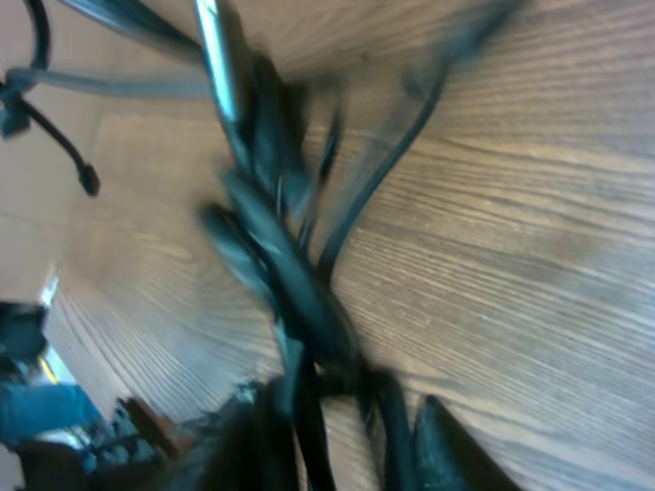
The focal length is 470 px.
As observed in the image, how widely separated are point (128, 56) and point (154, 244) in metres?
0.406

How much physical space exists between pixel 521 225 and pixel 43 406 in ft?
5.494

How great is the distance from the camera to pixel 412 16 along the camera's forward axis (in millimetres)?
388

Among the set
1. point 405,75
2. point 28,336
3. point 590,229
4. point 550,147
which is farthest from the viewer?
point 28,336

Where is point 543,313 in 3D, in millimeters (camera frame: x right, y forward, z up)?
(130, 274, -41)

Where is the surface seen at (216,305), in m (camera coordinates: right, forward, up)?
(-0.120, 0.514, -0.066)

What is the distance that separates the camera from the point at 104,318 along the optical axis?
0.714 meters

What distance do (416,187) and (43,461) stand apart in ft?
1.252

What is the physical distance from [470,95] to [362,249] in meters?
0.144

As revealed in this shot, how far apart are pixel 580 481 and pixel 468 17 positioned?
1.048 feet

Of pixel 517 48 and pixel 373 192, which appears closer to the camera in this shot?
pixel 517 48

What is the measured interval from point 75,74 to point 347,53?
0.656 meters

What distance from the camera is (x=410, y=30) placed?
0.387 metres

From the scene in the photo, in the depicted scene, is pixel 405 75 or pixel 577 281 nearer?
pixel 577 281

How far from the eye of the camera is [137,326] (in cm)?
63.6

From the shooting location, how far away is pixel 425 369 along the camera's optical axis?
1.061 ft

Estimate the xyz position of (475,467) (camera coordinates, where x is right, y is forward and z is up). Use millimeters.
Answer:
(20, 63, -30)

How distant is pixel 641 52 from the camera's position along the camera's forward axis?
0.855ft

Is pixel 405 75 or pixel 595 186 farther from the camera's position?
pixel 405 75

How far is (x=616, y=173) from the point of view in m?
0.259

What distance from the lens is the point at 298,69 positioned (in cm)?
48.6

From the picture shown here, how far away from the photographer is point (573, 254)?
0.268 metres

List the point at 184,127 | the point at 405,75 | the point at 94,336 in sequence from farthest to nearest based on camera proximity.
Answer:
the point at 94,336 > the point at 184,127 > the point at 405,75
